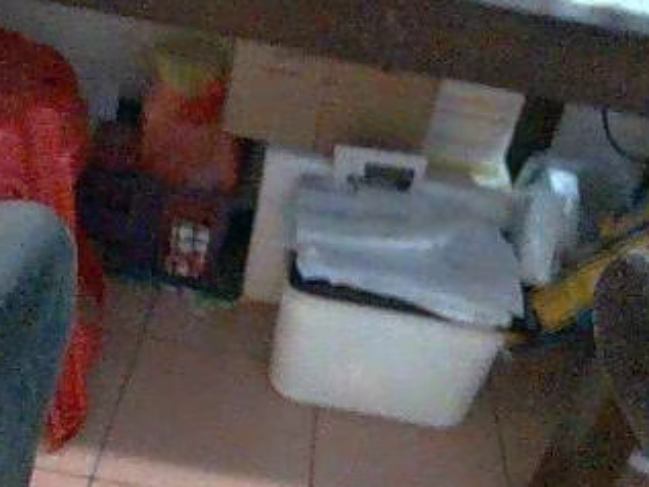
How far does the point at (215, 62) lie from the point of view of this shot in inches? 47.5
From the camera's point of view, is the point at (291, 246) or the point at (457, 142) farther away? point at (457, 142)
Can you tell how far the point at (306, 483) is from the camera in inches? 43.2
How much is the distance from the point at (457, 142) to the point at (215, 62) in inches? 15.1
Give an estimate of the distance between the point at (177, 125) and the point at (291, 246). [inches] 11.7
